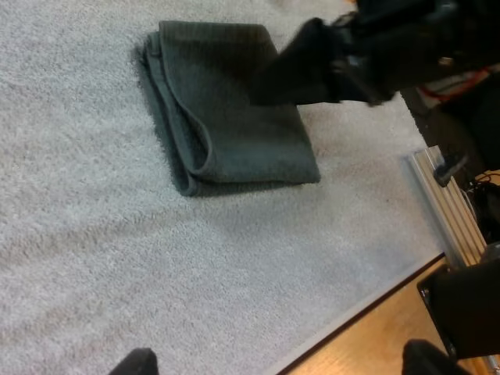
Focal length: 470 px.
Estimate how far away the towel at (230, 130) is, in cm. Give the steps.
Actual size: about 14.3 cm
Edge pixels: (198, 22), (249, 190)
Apparent size = sqrt((249 - 198)^2 + (190 - 22)^2) = 176 px
Depth = focal length * actual size / apparent size = 470 * 14.3 / 176 = 38.2 cm
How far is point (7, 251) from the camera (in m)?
0.259
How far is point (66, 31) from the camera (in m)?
0.320
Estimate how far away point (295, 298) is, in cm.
38.7
